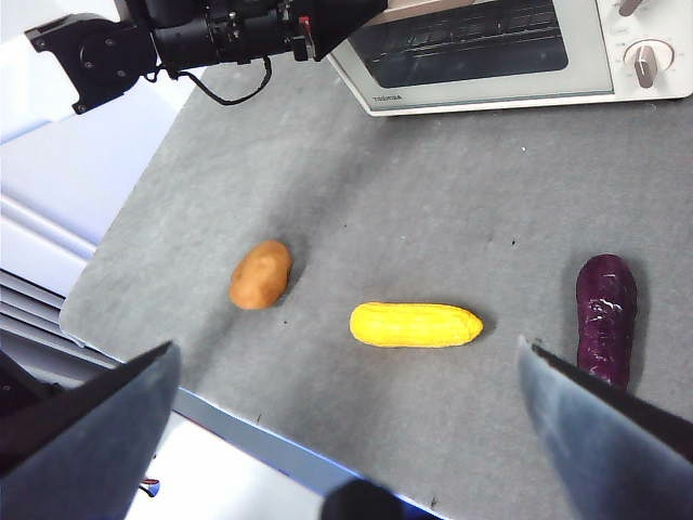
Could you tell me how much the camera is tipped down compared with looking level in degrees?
47
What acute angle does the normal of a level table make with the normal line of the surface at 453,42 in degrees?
90
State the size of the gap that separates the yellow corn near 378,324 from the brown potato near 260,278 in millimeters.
131
